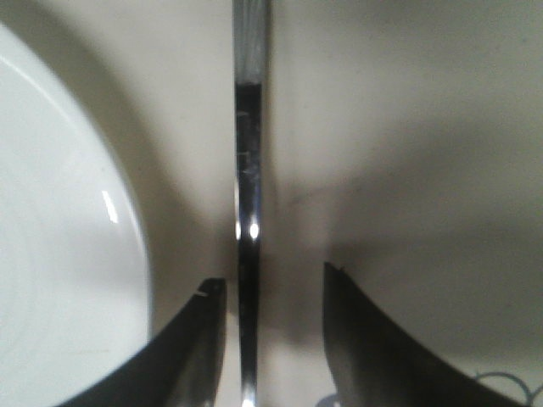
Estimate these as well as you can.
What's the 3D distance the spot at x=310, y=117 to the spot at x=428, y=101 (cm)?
3.3
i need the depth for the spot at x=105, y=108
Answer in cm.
12.4
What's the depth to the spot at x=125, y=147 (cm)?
12.6
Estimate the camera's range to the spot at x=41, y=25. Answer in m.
0.120
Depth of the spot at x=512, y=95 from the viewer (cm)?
11.3
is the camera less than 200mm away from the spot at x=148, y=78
yes
